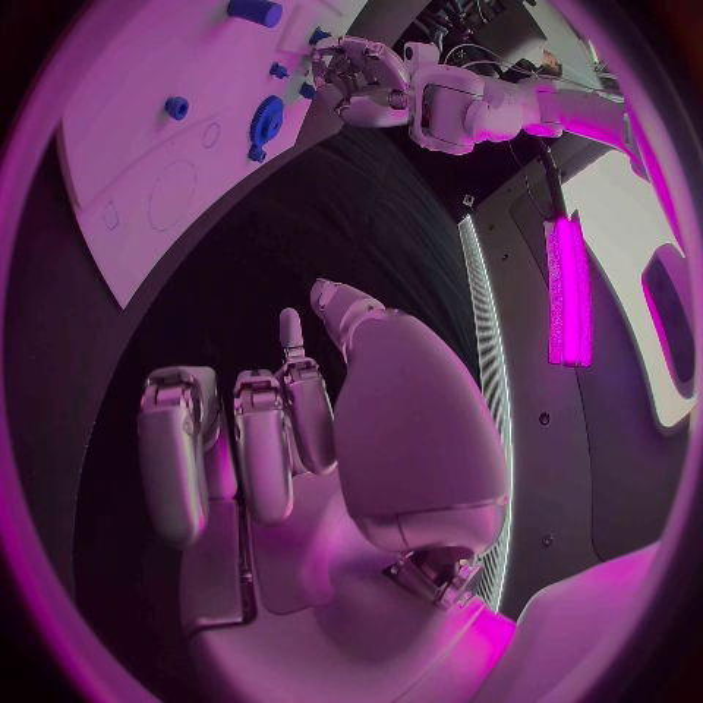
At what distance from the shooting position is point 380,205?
4.147ft

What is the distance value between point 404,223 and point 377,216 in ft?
1.255

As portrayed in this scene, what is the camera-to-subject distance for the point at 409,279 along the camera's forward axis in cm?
127.0

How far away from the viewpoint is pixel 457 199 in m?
2.426

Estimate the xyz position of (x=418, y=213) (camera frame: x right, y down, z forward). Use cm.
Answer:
(71.4, -108.7, 169.8)

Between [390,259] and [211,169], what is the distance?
1.145 m

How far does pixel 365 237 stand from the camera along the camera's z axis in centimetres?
106.5

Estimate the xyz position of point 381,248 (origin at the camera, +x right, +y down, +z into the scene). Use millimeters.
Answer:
(222, -507, 1150)

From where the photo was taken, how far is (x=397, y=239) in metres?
1.300

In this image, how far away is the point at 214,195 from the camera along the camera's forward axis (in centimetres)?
20.1

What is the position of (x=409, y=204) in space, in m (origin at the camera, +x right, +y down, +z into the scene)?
(0.604, -1.113, 1.629)

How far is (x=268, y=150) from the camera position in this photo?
259 mm

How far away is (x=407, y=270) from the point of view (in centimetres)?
128.8

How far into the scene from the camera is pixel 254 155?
0.703 ft
